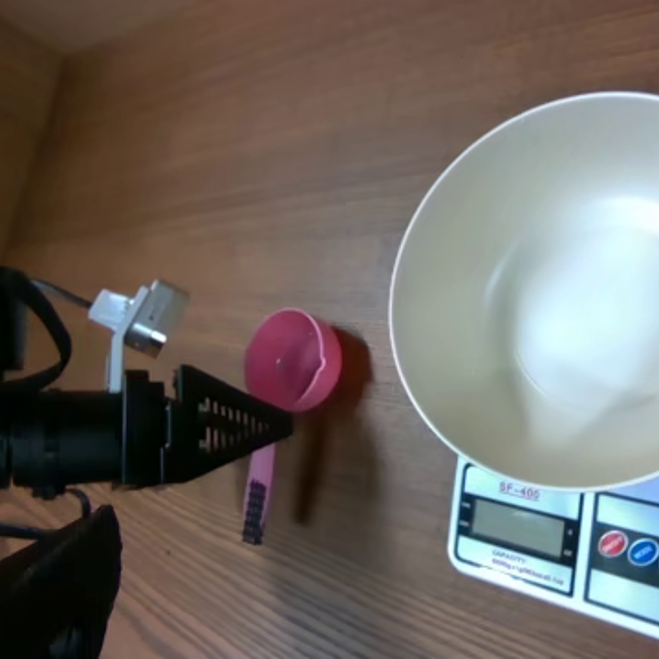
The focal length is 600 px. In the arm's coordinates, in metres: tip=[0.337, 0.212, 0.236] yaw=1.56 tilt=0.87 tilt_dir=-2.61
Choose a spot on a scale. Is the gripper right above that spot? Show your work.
Scale: pixel (623, 539)
Where the gripper would land: (649, 516)
Offset right in the picture ≈ -0.013 m
Offset up in the picture ≈ -0.010 m
Picture right, in the arm's axes = (cos(yaw), sin(yaw)) = (cos(1.56), sin(1.56)) = (0.011, 1.000)
Picture up, in the arm's axes = (-sin(yaw), cos(yaw)) = (-1.000, 0.011)
Move = offset right × picture right + offset up × picture up = -0.013 × (0.011, 1.000) + (-0.010) × (-1.000, 0.011) = (0.010, -0.013) m
Goal = tip + move = (0.337, 0.212) + (0.010, -0.013) = (0.347, 0.199) m
Length of the move = √(0.010² + (-0.013)²) = 0.016 m
Lined up (within 0.02 m)? 0.016 < 0.02, so yes
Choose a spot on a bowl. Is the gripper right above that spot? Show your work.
Bowl: pixel (597, 291)
Where the gripper would land: (649, 516)
Offset right in the picture ≈ -0.011 m
Offset up in the picture ≈ 0.110 m
Picture right, in the arm's axes = (cos(yaw), sin(yaw)) = (cos(1.56), sin(1.56)) = (0.011, 1.000)
Picture up, in the arm's axes = (-sin(yaw), cos(yaw)) = (-1.000, 0.011)
Move = offset right × picture right + offset up × picture up = -0.011 × (0.011, 1.000) + 0.110 × (-1.000, 0.011) = (-0.110, -0.010) m
Goal = tip + move = (0.337, 0.212) + (-0.110, -0.010) = (0.227, 0.202) m
Length of the move = √((-0.110)² + (-0.010)²) = 0.110 m
Lined up (within 0.02 m)? 0.110 ≥ 0.02, so no
